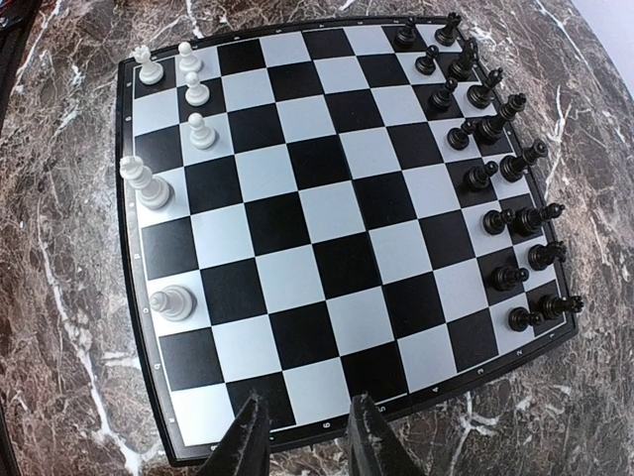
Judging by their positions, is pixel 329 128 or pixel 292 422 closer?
pixel 292 422

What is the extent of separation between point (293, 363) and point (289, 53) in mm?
202

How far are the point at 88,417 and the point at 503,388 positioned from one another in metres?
0.277

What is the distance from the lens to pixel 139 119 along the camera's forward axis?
0.646 feet

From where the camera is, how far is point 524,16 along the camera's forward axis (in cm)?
27.8

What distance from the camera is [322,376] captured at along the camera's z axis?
0.561 feet

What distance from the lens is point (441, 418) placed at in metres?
0.184

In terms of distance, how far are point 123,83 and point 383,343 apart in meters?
0.245

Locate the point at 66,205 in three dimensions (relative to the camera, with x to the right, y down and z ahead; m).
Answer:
(-0.170, -0.023, 0.197)

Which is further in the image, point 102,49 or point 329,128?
point 102,49

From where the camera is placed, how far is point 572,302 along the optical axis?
6.39 inches

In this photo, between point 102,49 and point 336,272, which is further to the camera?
point 102,49

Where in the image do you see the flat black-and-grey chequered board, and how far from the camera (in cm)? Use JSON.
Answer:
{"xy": [327, 249], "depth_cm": 18.6}

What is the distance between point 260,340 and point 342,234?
7.3cm

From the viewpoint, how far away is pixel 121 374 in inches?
6.97

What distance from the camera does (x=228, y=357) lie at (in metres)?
0.170

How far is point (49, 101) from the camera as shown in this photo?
21.5 centimetres

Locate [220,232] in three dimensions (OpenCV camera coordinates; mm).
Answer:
(-48, -4, 184)
